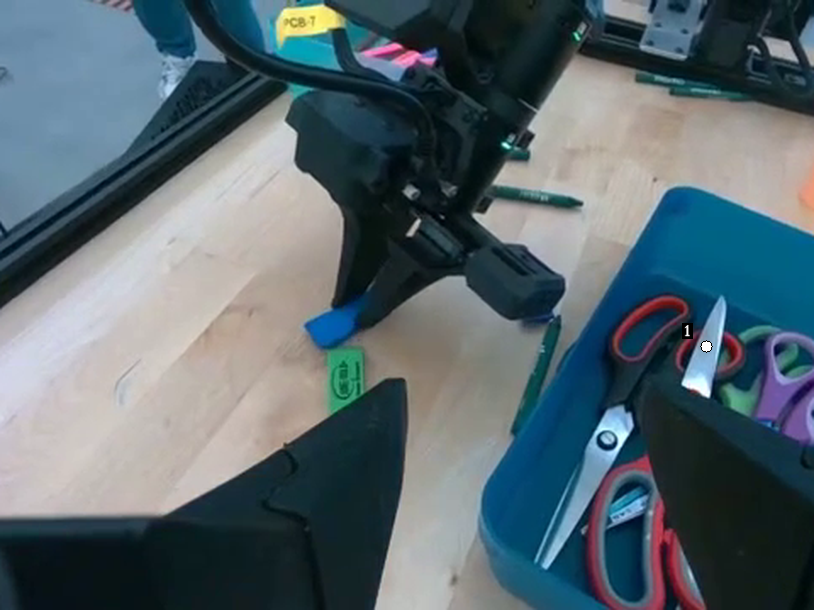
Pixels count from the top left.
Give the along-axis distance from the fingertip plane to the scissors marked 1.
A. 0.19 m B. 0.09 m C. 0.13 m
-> A
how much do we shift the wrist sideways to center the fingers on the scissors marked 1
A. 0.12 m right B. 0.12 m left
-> A
